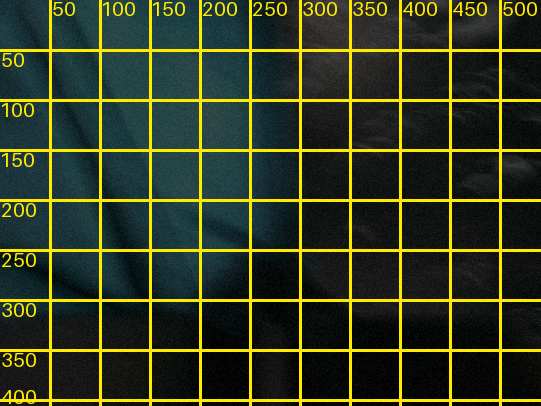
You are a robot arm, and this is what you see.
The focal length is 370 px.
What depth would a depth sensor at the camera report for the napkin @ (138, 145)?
roughly 14.9 cm
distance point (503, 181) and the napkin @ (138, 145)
roughly 16.1 cm
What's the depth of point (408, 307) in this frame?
roughly 18.0 cm
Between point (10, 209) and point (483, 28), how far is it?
roughly 20.6 cm
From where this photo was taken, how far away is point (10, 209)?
roughly 14.9 cm
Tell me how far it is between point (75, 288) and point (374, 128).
roughly 14.5 cm
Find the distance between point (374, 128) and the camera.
roughly 15.5 cm
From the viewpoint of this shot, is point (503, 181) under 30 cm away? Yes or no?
yes
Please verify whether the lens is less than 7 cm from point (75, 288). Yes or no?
no
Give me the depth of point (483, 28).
roughly 14.5 cm
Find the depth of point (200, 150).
roughly 14.7 cm
